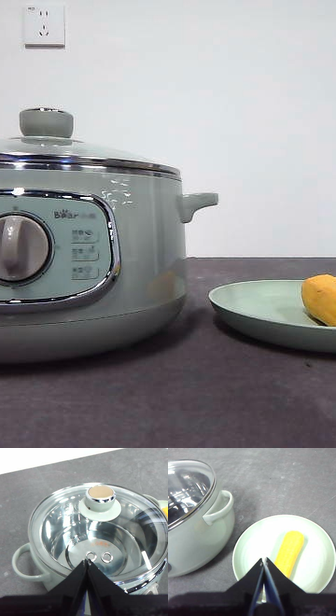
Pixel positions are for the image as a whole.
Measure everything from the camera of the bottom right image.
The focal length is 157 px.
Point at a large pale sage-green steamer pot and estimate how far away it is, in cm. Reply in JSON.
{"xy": [191, 539], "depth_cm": 26.7}
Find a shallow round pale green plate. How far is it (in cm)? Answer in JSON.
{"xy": [317, 563], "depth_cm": 30.6}
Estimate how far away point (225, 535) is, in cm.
32.9
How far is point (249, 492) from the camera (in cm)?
49.1
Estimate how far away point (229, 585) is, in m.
0.313
